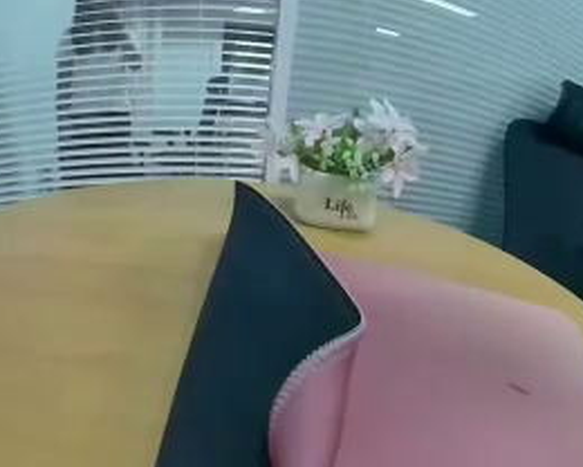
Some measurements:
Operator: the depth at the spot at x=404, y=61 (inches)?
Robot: Depth: 30.5 in.
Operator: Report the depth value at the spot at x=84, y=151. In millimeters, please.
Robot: Roughly 723 mm.
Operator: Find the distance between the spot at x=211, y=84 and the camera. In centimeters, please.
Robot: I'd estimate 73.3 cm.
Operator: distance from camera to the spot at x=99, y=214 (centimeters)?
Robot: Estimated at 50.0 cm.
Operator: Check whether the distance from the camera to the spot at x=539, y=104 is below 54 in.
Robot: yes
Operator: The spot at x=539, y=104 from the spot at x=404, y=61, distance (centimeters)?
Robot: 42.9 cm
